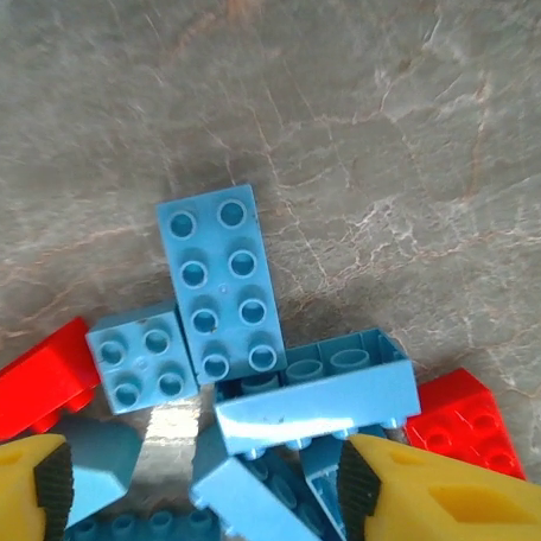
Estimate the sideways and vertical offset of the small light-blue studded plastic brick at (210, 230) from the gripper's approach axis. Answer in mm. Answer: The gripper should go 2 mm right and 22 mm up.
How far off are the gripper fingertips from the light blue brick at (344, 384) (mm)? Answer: 68 mm in a straight line.
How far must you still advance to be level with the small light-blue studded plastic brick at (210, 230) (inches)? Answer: Still 2.9 in.
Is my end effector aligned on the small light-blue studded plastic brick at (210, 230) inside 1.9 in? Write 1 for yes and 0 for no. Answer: 1
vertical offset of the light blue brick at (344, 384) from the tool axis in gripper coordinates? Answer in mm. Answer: The up/down offset of the light blue brick at (344, 384) from the tool axis, in the tool frame, is 21 mm down.
